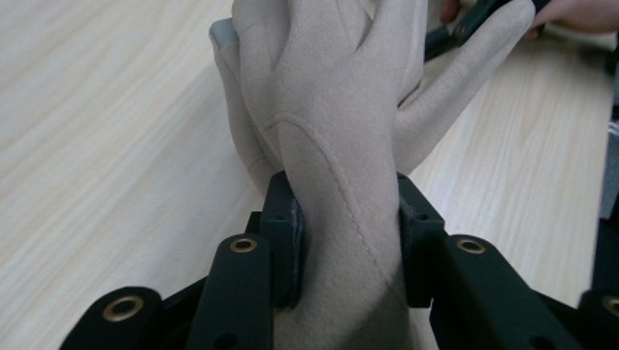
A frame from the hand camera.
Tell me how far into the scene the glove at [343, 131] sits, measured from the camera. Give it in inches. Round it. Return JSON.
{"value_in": 3}
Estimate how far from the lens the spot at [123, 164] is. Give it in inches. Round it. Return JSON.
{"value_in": 8}
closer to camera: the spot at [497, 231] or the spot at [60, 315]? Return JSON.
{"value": "spot at [60, 315]"}
